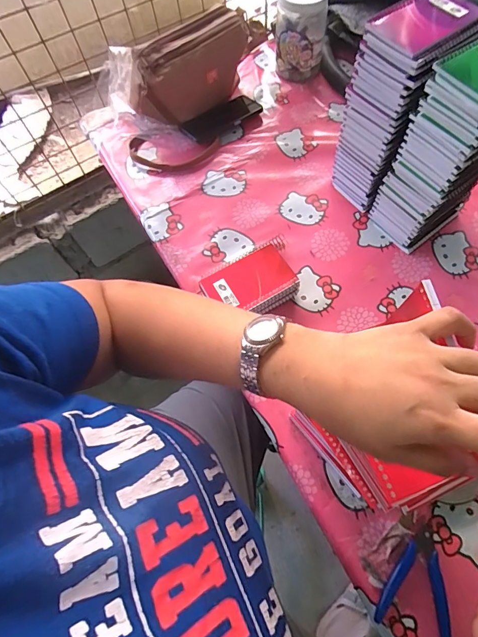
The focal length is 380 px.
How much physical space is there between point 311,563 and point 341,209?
95.5 centimetres

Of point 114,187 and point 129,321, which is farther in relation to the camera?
point 114,187

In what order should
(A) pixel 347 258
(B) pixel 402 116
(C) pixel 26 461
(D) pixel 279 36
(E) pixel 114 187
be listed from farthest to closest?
1. (E) pixel 114 187
2. (D) pixel 279 36
3. (A) pixel 347 258
4. (B) pixel 402 116
5. (C) pixel 26 461

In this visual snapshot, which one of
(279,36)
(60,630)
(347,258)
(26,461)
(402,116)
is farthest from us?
(279,36)

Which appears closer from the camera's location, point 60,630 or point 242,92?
point 60,630

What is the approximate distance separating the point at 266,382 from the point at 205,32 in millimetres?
708

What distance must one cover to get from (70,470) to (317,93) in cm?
93.6

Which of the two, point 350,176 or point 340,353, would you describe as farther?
point 350,176

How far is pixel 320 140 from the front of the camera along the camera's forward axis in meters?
0.738

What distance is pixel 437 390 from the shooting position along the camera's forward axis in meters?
0.219

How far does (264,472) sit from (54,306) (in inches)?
39.63

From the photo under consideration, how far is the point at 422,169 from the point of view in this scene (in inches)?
19.55

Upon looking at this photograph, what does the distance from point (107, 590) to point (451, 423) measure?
0.649 feet

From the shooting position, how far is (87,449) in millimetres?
239

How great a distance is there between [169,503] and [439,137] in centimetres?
48.7

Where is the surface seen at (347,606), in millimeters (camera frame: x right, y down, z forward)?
(281, 733, 1025)

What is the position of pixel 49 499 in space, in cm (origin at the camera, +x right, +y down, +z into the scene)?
(-9.4, 8.9, 20.4)

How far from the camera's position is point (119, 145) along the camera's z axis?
773 mm

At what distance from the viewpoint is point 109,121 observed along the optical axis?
77.1 centimetres

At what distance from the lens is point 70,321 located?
29.1 centimetres

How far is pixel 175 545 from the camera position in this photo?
0.240m

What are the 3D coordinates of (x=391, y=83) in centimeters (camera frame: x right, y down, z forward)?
(19.8, -30.5, 45.9)

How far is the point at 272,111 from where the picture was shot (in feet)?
2.558
